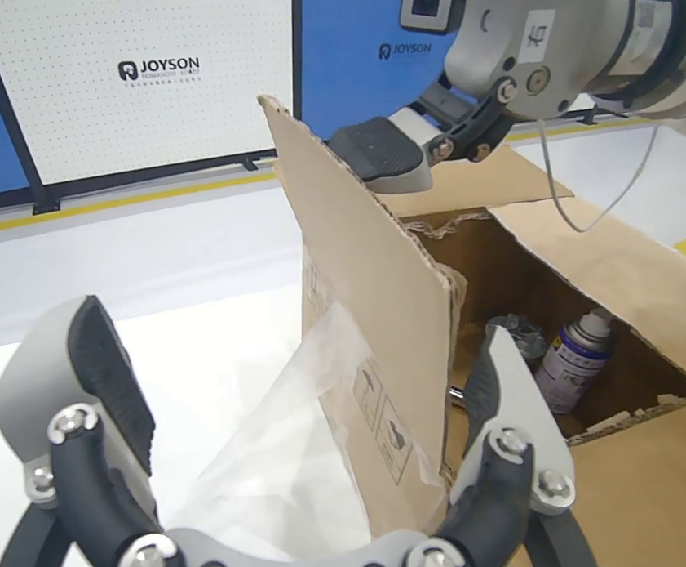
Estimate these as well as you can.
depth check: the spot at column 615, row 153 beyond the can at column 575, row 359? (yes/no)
Yes.
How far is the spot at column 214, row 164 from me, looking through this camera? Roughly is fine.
Roughly 230 cm from the viewpoint.
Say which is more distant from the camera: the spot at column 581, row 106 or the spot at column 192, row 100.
The spot at column 581, row 106 is further away.
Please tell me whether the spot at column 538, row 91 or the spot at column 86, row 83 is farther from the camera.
The spot at column 86, row 83, it's more distant.
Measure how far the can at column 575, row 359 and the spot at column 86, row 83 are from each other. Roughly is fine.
Close to 223 cm.
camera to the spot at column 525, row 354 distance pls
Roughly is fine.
The spot at column 525, row 354 sits about 39 cm away.
